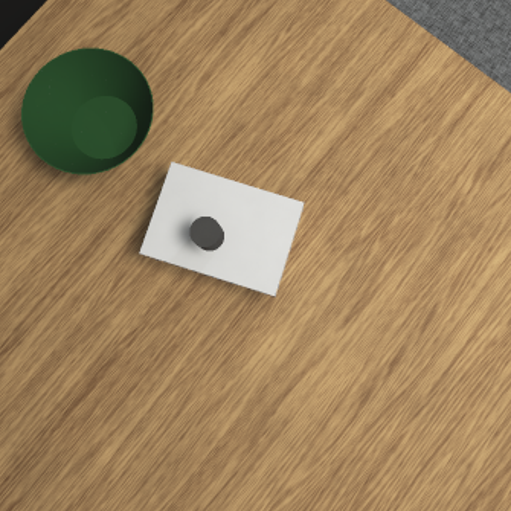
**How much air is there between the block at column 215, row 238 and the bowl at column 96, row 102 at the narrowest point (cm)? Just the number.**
3.9

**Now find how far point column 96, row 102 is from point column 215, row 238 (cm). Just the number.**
27.4

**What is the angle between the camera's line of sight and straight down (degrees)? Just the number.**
6

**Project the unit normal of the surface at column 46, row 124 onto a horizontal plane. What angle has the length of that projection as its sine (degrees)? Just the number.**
62

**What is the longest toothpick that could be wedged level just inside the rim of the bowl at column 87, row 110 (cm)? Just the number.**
15.4

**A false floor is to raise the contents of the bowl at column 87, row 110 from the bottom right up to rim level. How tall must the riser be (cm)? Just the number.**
6.7

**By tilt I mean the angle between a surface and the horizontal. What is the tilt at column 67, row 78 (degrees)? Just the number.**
62

